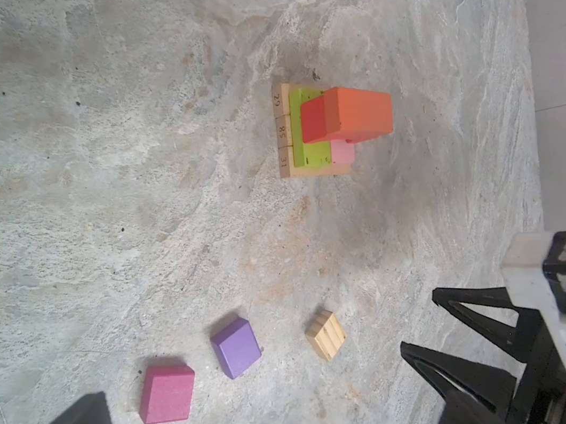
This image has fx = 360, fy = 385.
Q1. Estimate the gripper-frame move that brings the fingertips to the orange block.
A1. To get to the orange block: 6.1 cm to the right, 2.5 cm up and 20.6 cm forward.

Q2. tool tip to the purple cube located at <234, 342>, distance please
A2. Around 18.5 cm to the purple cube located at <234, 342>.

Q3. I need the approach-axis distance from the fingertips to the magenta cube located at <167, 397>.
A3. I'd say 10.1 cm.

Q4. Looking at the image, how far left or right of the fingertips is the magenta cube located at <167, 397>?
A4. Probably 7.0 cm to the left.

